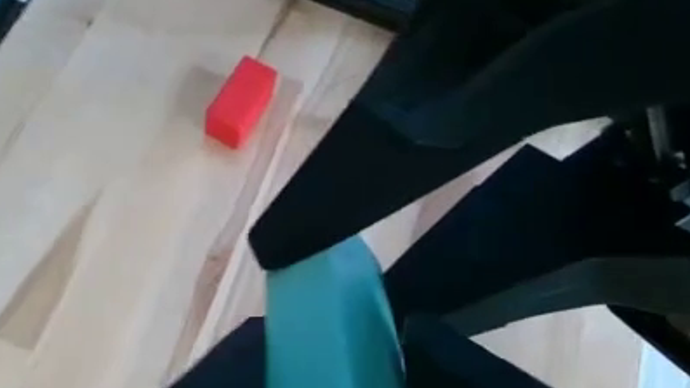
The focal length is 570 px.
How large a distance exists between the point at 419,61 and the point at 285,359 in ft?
0.188

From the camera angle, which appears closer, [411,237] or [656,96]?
[656,96]

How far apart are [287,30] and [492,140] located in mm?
420

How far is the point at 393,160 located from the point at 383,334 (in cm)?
3.1

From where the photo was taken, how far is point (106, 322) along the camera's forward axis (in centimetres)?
35.5

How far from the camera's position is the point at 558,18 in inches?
3.60

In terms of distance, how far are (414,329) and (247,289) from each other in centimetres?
30.4

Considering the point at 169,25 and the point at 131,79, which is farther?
the point at 169,25

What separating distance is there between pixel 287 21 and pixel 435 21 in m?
0.409

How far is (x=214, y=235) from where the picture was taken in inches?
15.70

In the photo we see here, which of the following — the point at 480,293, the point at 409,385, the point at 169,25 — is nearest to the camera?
the point at 409,385

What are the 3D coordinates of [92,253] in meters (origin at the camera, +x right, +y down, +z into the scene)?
(-0.175, 0.040, 0.372)

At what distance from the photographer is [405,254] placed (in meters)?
0.135

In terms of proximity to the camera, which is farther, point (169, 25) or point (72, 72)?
point (169, 25)

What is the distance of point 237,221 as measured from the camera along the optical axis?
16.04 inches

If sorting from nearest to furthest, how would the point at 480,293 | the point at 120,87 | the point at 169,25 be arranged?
the point at 480,293, the point at 120,87, the point at 169,25

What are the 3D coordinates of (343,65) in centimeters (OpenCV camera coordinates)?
(-0.3, -10.8, 49.0)

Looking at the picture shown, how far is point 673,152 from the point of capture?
5.00 inches

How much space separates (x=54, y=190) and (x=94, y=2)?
0.172 m

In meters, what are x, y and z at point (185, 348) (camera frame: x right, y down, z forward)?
(-0.107, 0.103, 0.360)

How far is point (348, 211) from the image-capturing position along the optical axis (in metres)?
0.103

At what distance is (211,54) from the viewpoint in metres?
0.463

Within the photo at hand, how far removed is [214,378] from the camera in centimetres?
7.5
